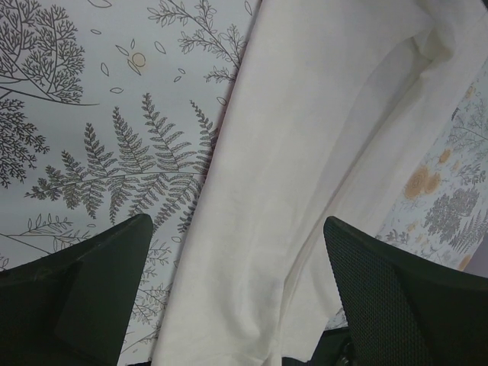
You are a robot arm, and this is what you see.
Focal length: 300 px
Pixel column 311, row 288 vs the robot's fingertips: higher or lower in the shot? lower
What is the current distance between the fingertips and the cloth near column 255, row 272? 15.9 cm
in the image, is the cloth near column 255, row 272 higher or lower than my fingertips lower
